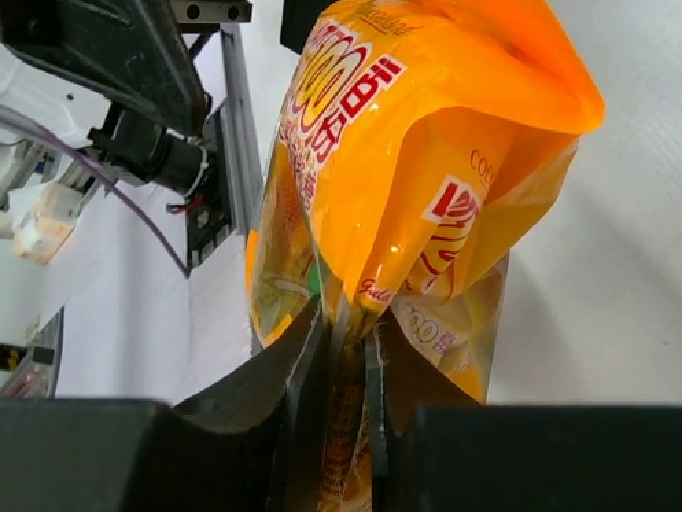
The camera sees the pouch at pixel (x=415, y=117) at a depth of 9.1 cm.
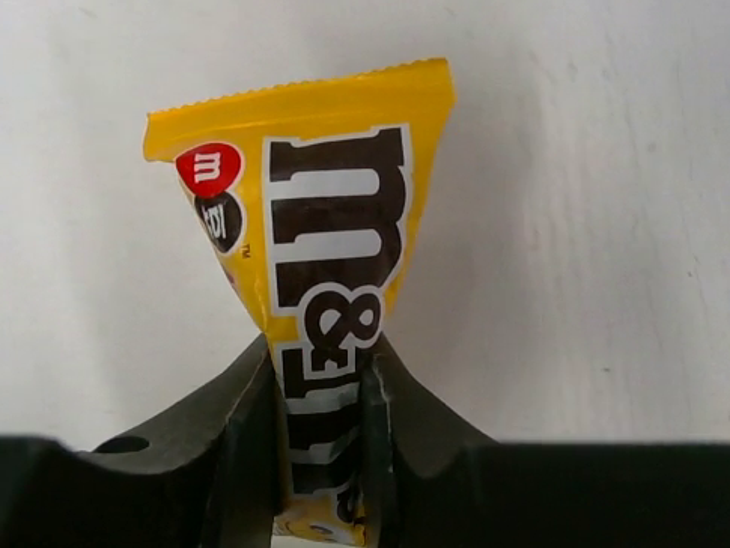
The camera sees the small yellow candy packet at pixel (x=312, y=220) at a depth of 10.8 cm.
